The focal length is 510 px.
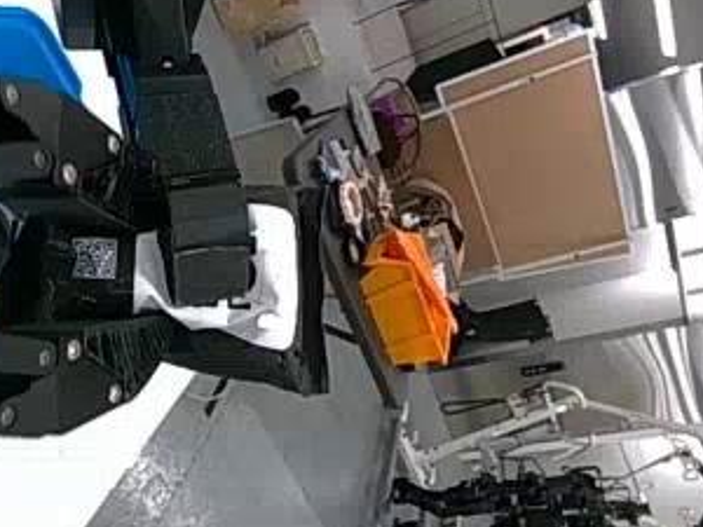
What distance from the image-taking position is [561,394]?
135.53 inches

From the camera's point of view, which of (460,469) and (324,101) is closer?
(324,101)

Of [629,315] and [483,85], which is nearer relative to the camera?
[483,85]

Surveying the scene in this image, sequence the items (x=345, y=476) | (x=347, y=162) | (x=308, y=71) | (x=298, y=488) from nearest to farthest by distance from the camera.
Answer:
(x=347, y=162)
(x=298, y=488)
(x=345, y=476)
(x=308, y=71)

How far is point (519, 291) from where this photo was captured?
5462 mm

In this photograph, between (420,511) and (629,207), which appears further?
(629,207)

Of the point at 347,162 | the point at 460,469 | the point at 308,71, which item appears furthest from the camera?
the point at 460,469

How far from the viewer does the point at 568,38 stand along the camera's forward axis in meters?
3.079

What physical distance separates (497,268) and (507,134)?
95.1 centimetres

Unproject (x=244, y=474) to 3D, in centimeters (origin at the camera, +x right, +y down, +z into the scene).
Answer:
(-40.8, 80.6, 193.1)

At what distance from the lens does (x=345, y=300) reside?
50.80 inches

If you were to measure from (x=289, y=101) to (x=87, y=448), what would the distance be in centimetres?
275.9

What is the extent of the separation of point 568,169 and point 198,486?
2.905m

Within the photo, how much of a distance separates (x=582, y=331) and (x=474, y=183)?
219.4 cm

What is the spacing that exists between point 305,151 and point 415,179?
2.233m

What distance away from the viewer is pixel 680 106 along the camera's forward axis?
366.3 cm

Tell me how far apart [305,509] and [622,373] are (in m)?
3.625

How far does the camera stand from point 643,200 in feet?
12.961

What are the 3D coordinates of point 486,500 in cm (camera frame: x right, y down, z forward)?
(73.7, 129.9, 280.3)

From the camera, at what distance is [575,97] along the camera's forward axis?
10.491 ft

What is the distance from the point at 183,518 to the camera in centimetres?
158.8

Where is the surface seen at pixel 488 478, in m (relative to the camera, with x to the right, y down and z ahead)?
(0.778, 1.227, 2.911)

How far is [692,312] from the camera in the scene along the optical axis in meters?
4.194
